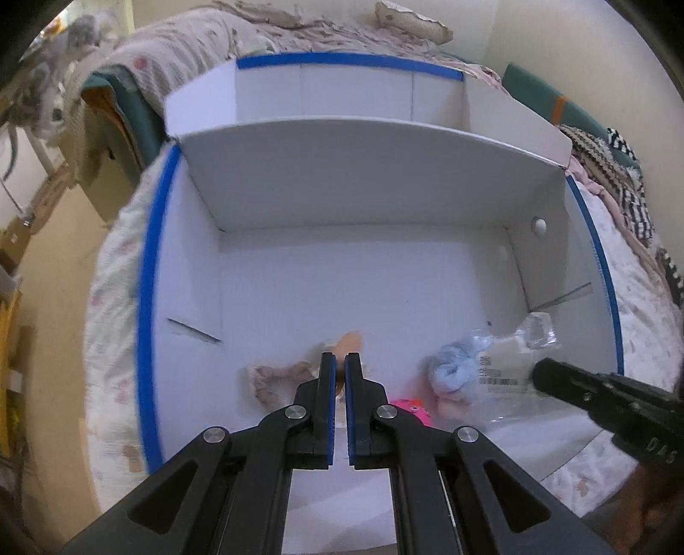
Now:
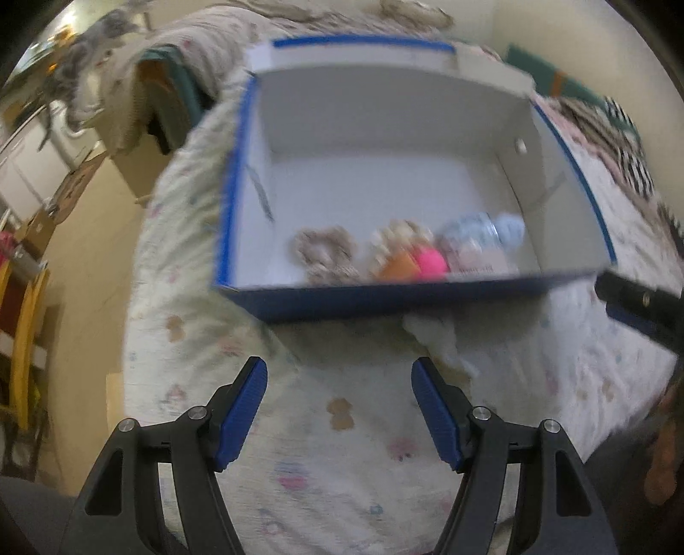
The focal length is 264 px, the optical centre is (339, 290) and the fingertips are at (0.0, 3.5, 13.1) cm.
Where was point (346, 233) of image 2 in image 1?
[310, 366]
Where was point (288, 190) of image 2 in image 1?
[241, 295]
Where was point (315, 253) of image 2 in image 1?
[271, 396]
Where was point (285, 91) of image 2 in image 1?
[224, 160]
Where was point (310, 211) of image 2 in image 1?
[269, 325]
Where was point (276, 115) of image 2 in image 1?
[218, 191]
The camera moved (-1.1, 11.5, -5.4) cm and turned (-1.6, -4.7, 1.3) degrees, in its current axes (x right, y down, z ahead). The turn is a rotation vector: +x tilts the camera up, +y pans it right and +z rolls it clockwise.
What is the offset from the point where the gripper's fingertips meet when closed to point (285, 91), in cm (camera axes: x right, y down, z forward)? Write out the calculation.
Same point in image 1: (224, 160)
Lens distortion: too large to triangulate
Depth ≈ 21.1 cm
Right of the camera ≈ -5.6 cm
Down from the camera ≈ -20.6 cm
From the fingertips = (right, down, depth) − fingertips = (-5.6, -20.6, 21.1) − (0.0, 3.5, 13.1) = (-5.6, -24.1, 8.0) cm
If I closed now, would that point be between the fingertips? no
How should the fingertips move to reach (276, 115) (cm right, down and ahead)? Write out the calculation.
Same point in image 1: (218, 191)
Lens distortion: too large to triangulate
Depth ≈ 24.0 cm
Right of the camera ≈ -7.0 cm
Down from the camera ≈ -19.5 cm
From the fingertips = (right, down, depth) − fingertips = (-7.0, -19.5, 24.0) − (0.0, 3.5, 13.1) = (-7.0, -23.0, 10.9) cm
If I closed now, would that point be between the fingertips? no
